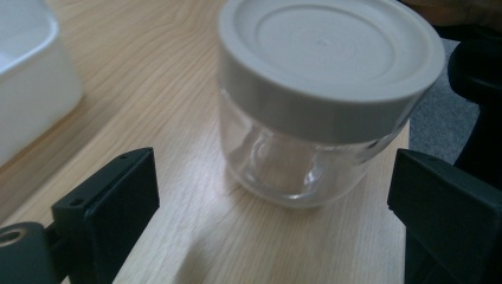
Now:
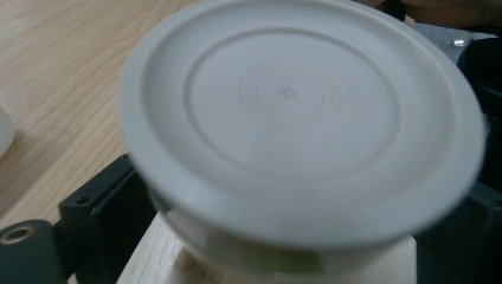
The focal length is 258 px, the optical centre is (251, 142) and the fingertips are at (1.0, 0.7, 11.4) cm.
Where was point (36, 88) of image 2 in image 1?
[91, 60]
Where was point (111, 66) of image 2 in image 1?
[154, 46]
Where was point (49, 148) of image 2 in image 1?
[107, 106]
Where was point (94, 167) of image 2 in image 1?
[146, 121]
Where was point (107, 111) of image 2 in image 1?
[153, 80]
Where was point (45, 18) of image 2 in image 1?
[93, 5]
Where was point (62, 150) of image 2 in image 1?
[118, 108]
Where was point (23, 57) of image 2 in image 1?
[77, 36]
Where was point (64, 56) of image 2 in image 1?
[112, 36]
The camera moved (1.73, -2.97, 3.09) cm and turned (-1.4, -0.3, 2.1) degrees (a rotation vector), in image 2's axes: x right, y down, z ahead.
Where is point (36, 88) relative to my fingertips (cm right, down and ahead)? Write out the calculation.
Match in image 1: (91, 60)
Lens distortion: small
With the camera's turn undone = (91, 60) rotated by (1.4, 0.3, -2.1) degrees = (89, 59)
Shift in x = 89 − 36 = 53 px
Pixels from centre = 89 − 251 = -162 px
Depth = (focal length × move right − pixels from centre × move ahead) ÷ shift = (258 × 1.73 − (-162) × 3.09) ÷ 53 = (446.34 − (-500.58)) ÷ 53 = 946.92 ÷ 53 = 17.9 cm
Right of the camera ≈ -15.1 cm
Down from the camera ≈ -3.8 cm
From the fingertips = (right, down, depth) − fingertips = (-15.1, -3.8, 17.9) − (1.0, 0.7, 11.4) = (-16.1, -4.5, 6.5) cm
Between the fingers? no
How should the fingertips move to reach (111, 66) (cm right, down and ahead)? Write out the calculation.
Match in image 1: (154, 46)
Lens distortion: small
With the camera's turn undone = (154, 46) rotated by (1.4, 0.3, -2.1) degrees = (151, 43)
Shift in x = 151 − 111 = 40 px
Pixels from centre = 151 − 251 = -100 px
Depth = (focal length × move right − pixels from centre × move ahead) ÷ shift = (258 × 1.73 − (-100) × 3.09) ÷ 40 = (446.34 − (-309)) ÷ 40 = 755.34 ÷ 40 = 18.9 cm
Right of the camera = (x − centre x) × depth ÷ focal length = (111 − 251) × 18.9 ÷ 258 = -10.3 cm
Down from the camera = (y − centre y) × depth ÷ focal length = (66 − 142) × 18.9 ÷ 258 = -5.6 cm
From the fingertips = (right, down, depth) − fingertips = (-10.3, -5.6, 18.9) − (1.0, 0.7, 11.4) = (-11.3, -6.3, 7.5) cm
Between the fingers? no
